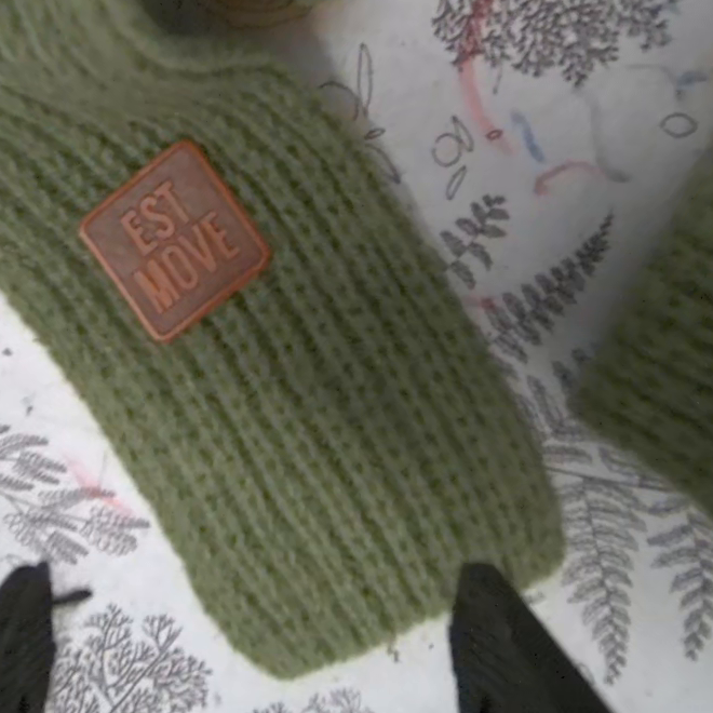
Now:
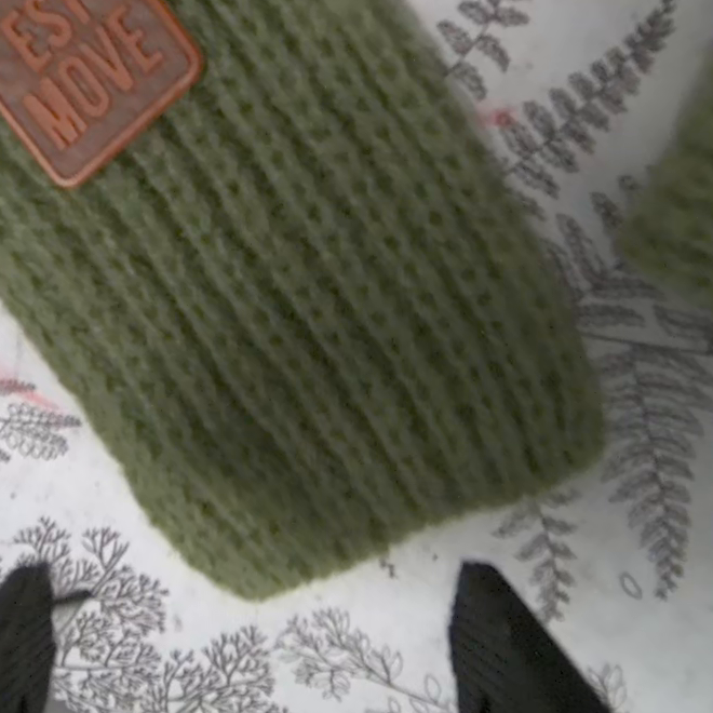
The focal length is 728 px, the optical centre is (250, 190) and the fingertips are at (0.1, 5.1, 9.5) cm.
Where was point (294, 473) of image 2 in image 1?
[322, 573]
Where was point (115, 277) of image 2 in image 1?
[191, 410]
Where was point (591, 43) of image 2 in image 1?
[551, 253]
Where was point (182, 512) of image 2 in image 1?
[231, 602]
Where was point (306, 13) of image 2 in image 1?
[347, 224]
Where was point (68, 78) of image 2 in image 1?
[169, 261]
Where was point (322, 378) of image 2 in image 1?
[347, 497]
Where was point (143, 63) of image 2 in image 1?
[226, 253]
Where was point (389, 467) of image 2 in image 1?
[397, 570]
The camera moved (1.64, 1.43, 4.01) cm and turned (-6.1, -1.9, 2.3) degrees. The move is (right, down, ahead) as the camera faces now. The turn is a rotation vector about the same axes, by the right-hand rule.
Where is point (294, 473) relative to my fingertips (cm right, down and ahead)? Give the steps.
Same point in image 1: (322, 573)
Lens distortion: small
Without the rotation = (322, 573) rotated by (6.1, 1.9, -2.3) degrees = (356, 477)
Disparity in x = 356 − 294 = 62 px
Pixels from centre = 356 − 250 = 106 px
Depth = (focal length × move right − pixels from centre × move ahead) / disparity = (728 × 1.64 − 106 × 4.01) / 62 = (1193.92 − 425.06) / 62 = 768.86 / 62 = 12.4 cm
Right of the camera ≈ 0.7 cm
Down from the camera ≈ 4.5 cm
Offset = (right, down, depth) − fingertips = (0.7, 4.5, 12.4) − (0.1, 5.1, 9.5) = (0.6, -0.6, 2.9) cm
Between the fingers? no
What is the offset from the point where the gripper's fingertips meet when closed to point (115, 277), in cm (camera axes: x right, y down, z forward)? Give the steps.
Same point in image 1: (191, 410)
Lens distortion: small
Without the rotation = (191, 410) rotated by (6.1, 1.9, -2.3) degrees = (224, 329)
Disparity in x = 224 − 115 = 109 px
Pixels from centre = 224 − 250 = -26 px
Depth = (focal length × move right − pixels from centre × move ahead) / disparity = (728 × 1.64 − (-26) × 4.01) / 109 = (1193.92 − (-104.26)) / 109 = 1298.18 / 109 = 11.9 cm
Right of the camera = (x − centre x) × depth / focal length = (115 − 250) × 11.9 / 728 = -2.2 cm
Down from the camera = (y − centre y) × depth / focal length = (277 − 190) × 11.9 / 728 = 1.4 cm
Offset = (right, down, depth) − fingertips = (-2.2, 1.4, 11.9) − (0.1, 5.1, 9.5) = (-2.3, -3.7, 2.4) cm
Between the fingers? no
